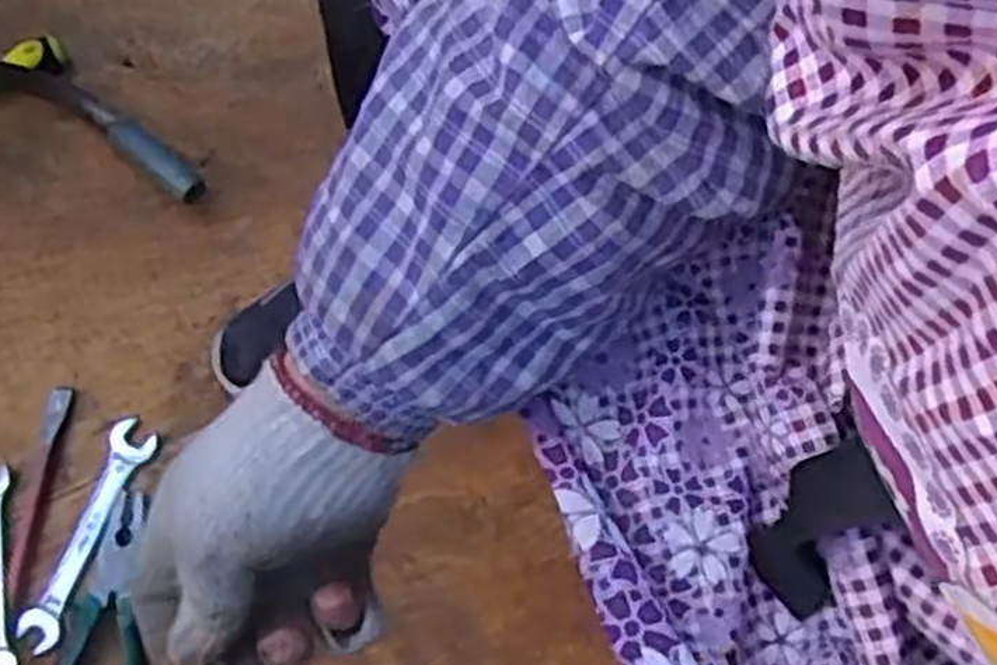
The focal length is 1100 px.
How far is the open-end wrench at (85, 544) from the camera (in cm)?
76.1
